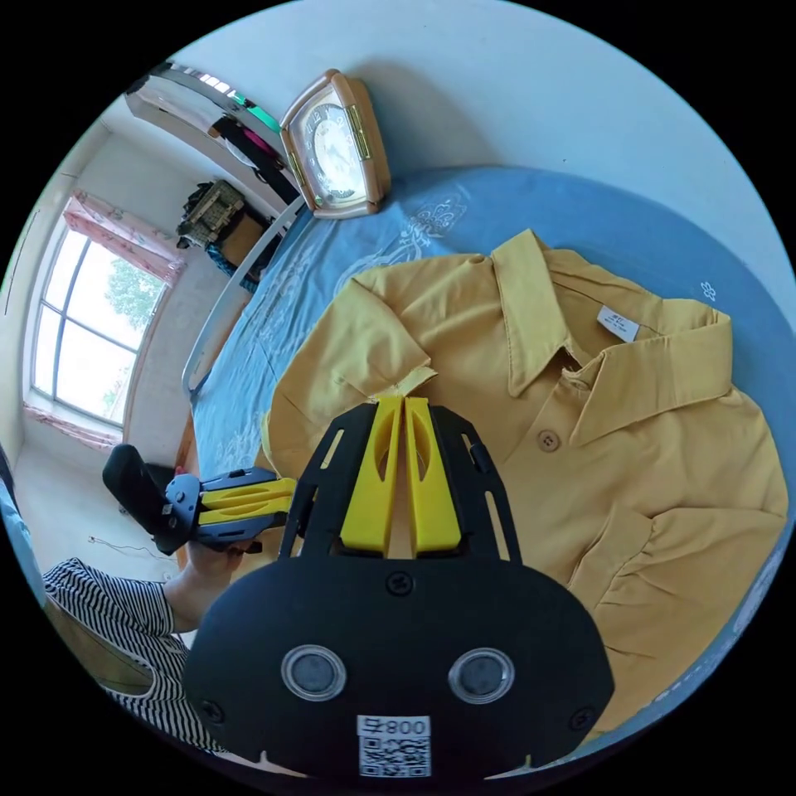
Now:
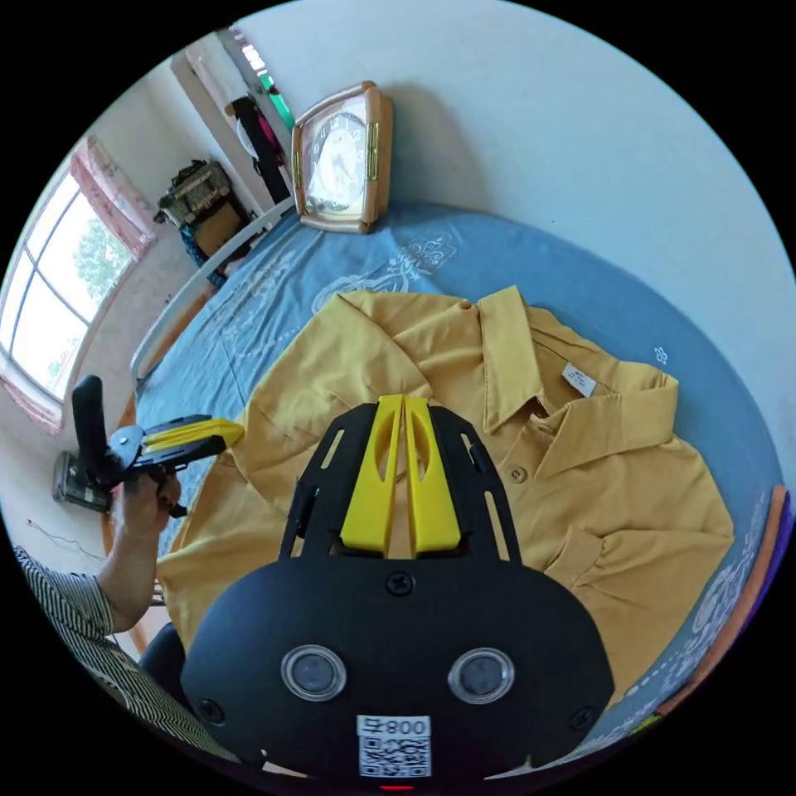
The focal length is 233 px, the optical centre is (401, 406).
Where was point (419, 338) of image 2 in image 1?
[433, 304]
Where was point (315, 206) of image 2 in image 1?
[324, 198]
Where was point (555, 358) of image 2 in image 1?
[587, 302]
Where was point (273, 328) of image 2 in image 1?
[301, 322]
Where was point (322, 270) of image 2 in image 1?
[339, 257]
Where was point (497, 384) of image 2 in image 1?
[520, 339]
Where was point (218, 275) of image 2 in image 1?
[251, 282]
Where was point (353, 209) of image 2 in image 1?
[359, 192]
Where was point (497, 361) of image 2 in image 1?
[518, 314]
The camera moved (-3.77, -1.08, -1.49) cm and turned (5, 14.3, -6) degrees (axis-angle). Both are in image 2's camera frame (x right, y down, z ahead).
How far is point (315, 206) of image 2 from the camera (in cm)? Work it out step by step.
In image 1: (324, 198)
Lens distortion: too large to triangulate
Depth ≈ 51.8 cm
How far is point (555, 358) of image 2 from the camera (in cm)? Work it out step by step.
In image 1: (587, 302)
Lens distortion: too large to triangulate
Depth ≈ 22.9 cm
